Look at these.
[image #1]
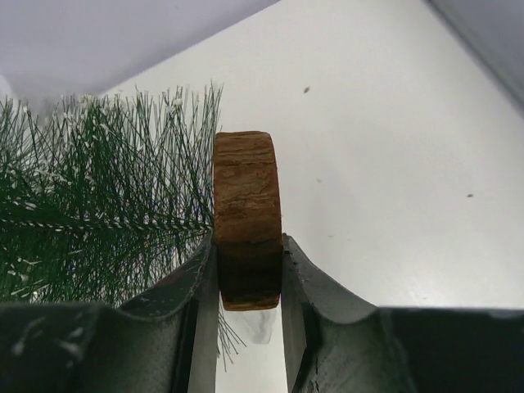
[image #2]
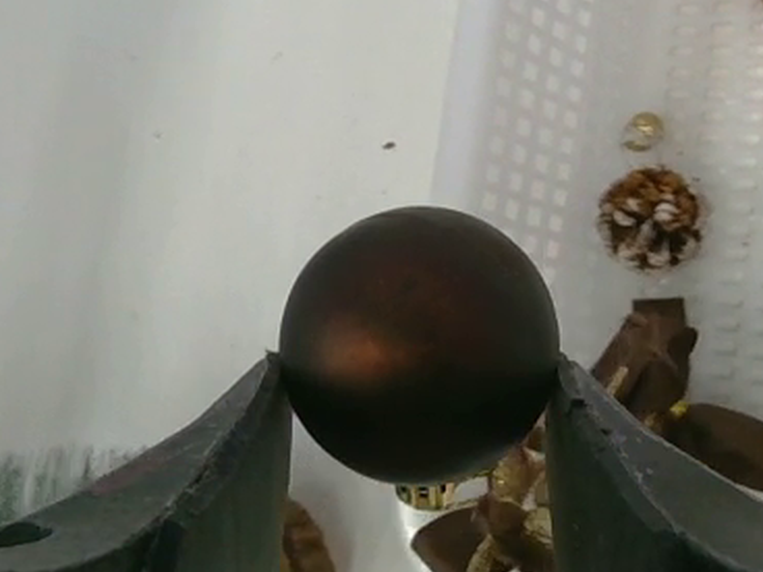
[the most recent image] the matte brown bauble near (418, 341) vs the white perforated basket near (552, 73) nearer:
the matte brown bauble
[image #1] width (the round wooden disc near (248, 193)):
2.6 centimetres
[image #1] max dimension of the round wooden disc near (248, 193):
7.7 centimetres
